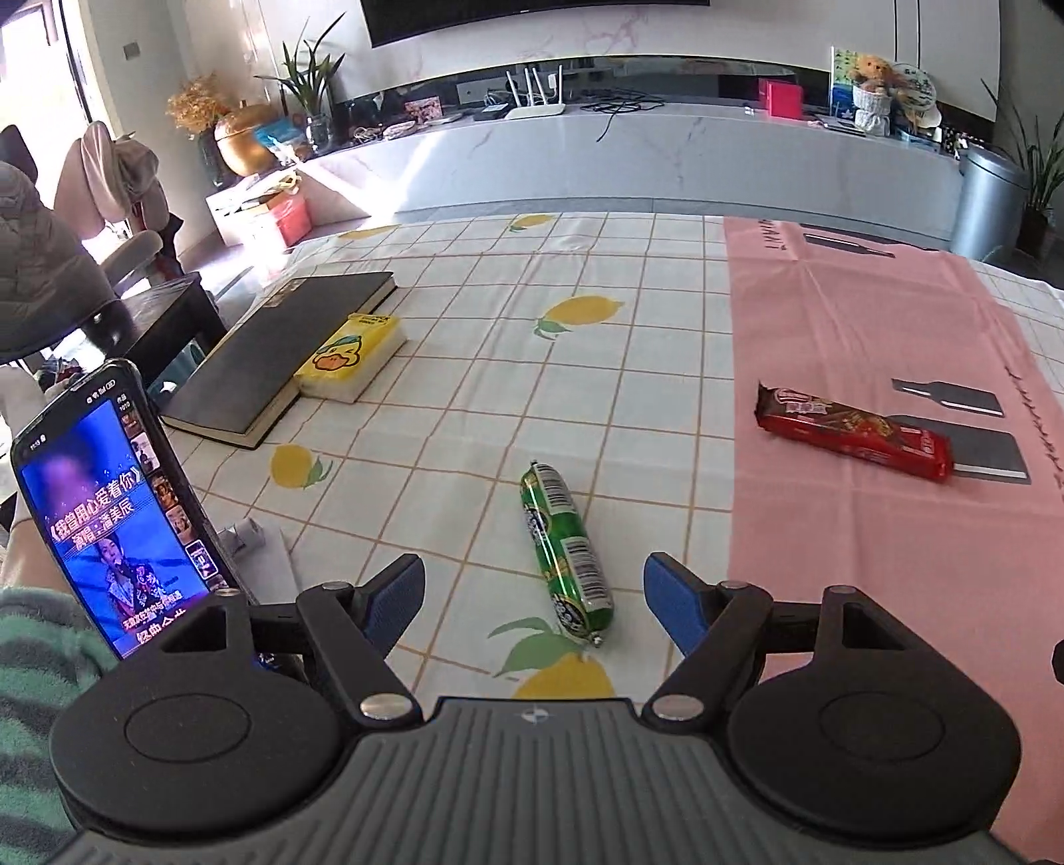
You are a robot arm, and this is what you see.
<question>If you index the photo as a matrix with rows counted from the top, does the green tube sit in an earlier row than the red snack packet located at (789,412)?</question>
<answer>No.</answer>
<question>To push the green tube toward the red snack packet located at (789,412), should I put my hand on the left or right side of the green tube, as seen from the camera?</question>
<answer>Left.</answer>
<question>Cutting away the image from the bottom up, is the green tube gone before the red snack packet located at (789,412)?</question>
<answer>Yes.</answer>
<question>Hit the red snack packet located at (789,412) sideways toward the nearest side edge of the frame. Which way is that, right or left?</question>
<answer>Right.</answer>
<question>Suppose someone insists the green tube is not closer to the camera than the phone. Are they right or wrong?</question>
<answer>Right.</answer>
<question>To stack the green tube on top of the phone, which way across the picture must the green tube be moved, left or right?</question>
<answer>Left.</answer>
